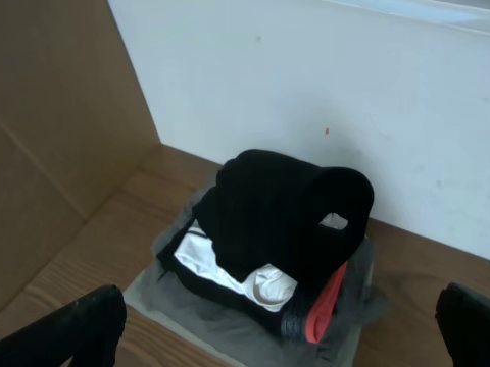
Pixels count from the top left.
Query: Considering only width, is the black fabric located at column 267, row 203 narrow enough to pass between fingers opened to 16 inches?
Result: yes
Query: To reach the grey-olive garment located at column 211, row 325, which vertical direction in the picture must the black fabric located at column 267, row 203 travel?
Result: down
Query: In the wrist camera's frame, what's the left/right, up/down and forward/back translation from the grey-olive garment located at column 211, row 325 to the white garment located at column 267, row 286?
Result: 2.9 inches right / 2.1 inches up / 0.1 inches back
